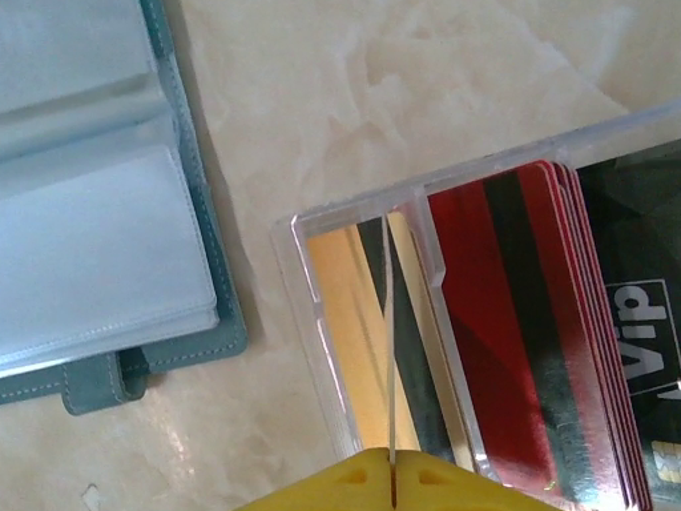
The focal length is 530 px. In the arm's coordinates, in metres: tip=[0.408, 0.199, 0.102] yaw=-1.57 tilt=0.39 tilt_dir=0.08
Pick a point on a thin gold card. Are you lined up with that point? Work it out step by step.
Thin gold card: pixel (390, 357)
Spot straight below the gripper: (395, 396)
Offset right in the image ≈ -0.002 m
Offset up in the image ≈ 0.012 m
Image right, in the arm's axes = (cos(yaw), sin(yaw)) = (cos(-1.57), sin(-1.57)) = (0.001, -1.000)
Image up, in the arm's axes = (-sin(yaw), cos(yaw)) = (1.000, 0.001)
Move = offset right × image right + offset up × image up = -0.002 × (0.001, -1.000) + 0.012 × (1.000, 0.001) = (0.012, 0.002) m
Goal = tip + move = (0.408, 0.199) + (0.012, 0.002) = (0.420, 0.201) m
Length of the move = √(0.012² + 0.002²) = 0.012 m
Lined up (within 0.02 m)? 0.012 < 0.02, so yes
